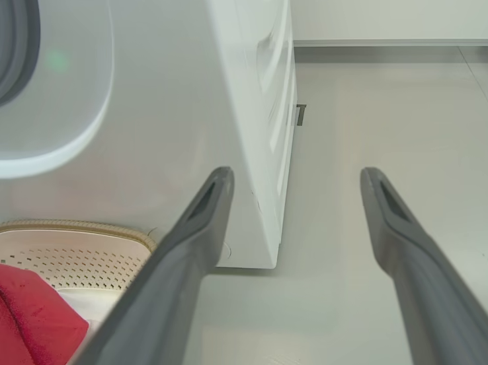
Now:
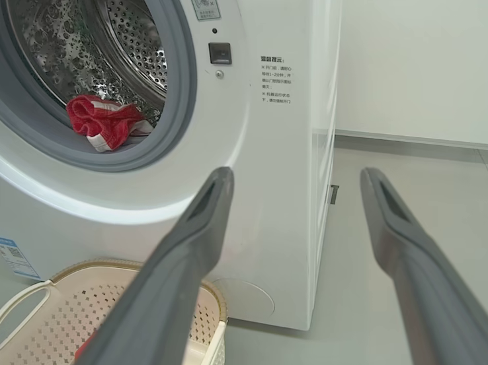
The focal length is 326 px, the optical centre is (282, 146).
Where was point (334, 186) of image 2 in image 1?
[301, 105]
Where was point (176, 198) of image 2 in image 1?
[69, 136]
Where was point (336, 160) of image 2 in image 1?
[300, 76]
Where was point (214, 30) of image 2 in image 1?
out of view
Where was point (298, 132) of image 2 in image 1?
[191, 5]
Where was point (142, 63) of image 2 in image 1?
out of view
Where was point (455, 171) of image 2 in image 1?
[435, 75]
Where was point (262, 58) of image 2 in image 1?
out of view
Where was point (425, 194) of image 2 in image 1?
[402, 103]
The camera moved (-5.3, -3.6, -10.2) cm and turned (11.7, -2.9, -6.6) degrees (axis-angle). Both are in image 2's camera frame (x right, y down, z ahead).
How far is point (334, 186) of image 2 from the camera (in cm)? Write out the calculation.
Match in image 1: (301, 105)
Lens distortion: small
With the camera's turn undone = (301, 105) rotated by (-11.7, 2.9, 6.6) degrees = (318, 175)
Disparity in x = 318 - 334 = -16 px
Pixels from centre = 318 - 282 = 36 px
Depth = (focal length × move right - pixels from centre × move ahead) / disparity = (326 × (-5.3) - 36 × (-10.2)) / (-16) = (-1727.8 - (-367.2)) / (-16) = -1360.6 / (-16) = 85.0 cm
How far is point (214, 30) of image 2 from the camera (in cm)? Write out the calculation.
Match in image 1: out of view, so can't triangulate
Depth ≈ 29.8 cm
